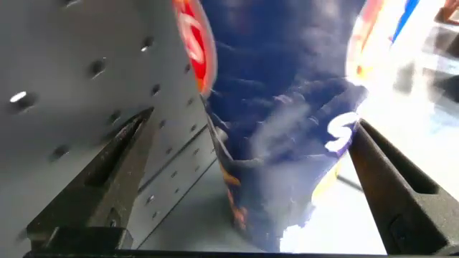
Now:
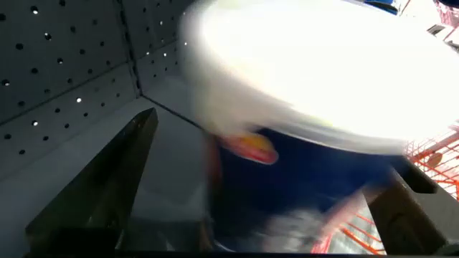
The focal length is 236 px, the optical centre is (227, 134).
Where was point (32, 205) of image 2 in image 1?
out of view
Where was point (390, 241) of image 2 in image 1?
on the gripper
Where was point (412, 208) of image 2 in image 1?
on the gripper
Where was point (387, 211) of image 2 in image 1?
on the gripper
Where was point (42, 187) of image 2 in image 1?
out of view
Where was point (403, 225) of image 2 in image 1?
on the gripper
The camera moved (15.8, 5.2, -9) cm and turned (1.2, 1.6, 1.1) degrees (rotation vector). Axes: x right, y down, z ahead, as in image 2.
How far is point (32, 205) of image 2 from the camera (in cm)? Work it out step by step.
Match in image 1: out of view, so can't triangulate
Depth by eye ≈ 20.4 cm
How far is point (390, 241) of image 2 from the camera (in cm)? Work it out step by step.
Match in image 1: it moves with the camera, so can't triangulate
Depth by eye ≈ 8.5 cm
